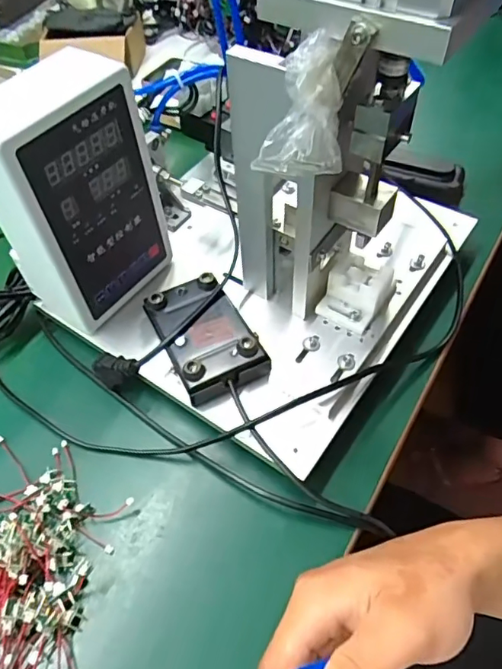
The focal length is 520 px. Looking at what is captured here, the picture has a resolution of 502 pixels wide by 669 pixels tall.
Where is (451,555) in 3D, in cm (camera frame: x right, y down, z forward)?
(9.7, 10.8, 25.9)

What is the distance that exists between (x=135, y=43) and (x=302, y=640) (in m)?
0.722

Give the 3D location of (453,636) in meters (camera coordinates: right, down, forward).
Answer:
(0.088, 0.131, 0.231)

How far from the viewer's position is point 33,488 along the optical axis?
0.364 m

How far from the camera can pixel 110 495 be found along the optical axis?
369 mm

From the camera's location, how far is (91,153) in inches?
13.34

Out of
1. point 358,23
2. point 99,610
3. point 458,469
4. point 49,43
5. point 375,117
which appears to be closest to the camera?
point 358,23

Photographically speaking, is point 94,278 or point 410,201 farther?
point 410,201

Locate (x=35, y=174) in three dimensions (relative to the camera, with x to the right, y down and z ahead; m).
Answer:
(-0.133, -0.098, 0.310)

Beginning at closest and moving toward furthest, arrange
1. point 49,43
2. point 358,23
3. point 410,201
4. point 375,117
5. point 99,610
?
point 358,23 → point 375,117 → point 99,610 → point 410,201 → point 49,43

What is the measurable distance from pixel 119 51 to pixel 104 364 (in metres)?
0.481

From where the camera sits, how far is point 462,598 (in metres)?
0.245

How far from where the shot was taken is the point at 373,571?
0.814ft

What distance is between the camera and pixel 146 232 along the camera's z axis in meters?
0.425

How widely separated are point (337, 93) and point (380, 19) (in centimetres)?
3.7

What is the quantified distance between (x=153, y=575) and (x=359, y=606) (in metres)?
0.150

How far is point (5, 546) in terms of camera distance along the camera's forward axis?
12.85 inches

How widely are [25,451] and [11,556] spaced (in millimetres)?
87

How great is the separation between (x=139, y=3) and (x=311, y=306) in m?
0.656

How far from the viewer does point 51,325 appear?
45.8 centimetres

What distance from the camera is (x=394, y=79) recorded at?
0.901 ft

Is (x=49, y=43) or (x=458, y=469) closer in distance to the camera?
(x=49, y=43)
